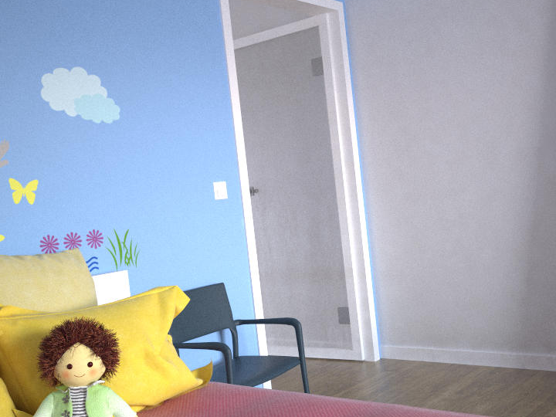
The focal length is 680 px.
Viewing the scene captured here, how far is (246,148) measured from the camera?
14.7ft

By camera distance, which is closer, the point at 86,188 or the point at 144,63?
the point at 86,188

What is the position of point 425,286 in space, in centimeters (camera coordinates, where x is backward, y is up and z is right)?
(-387, -45, 84)

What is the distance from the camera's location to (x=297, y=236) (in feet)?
14.0

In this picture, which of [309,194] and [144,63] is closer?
[144,63]

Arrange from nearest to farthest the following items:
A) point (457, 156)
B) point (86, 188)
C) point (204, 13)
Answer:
point (86, 188) → point (204, 13) → point (457, 156)

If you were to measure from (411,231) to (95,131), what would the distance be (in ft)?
6.43

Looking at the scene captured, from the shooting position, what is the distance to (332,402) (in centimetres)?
179

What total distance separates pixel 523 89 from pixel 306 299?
1.78 m

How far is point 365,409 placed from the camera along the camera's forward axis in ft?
5.64

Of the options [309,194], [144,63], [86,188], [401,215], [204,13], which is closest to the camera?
[86,188]

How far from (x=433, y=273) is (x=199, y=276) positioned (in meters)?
1.46

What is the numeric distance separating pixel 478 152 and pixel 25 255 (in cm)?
239

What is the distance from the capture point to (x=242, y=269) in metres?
3.25

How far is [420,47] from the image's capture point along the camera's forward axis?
12.4 feet

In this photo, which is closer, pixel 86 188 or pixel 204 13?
pixel 86 188

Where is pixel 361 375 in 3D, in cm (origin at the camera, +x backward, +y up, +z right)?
(-375, -93, 46)

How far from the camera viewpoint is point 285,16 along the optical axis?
172 inches

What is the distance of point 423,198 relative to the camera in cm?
384

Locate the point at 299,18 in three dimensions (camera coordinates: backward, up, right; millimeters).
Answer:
(-4310, 1188, 134)

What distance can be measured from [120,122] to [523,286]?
2.17m

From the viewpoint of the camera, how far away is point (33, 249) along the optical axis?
2453 millimetres

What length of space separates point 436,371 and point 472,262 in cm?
62
